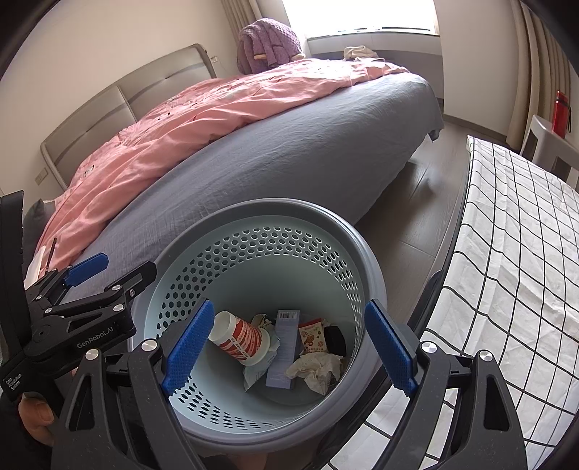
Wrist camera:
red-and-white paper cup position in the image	(240,338)
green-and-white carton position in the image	green-and-white carton not found
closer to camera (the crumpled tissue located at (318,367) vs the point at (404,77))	crumpled tissue located at (318,367)
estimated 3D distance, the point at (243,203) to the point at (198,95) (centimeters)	156.9
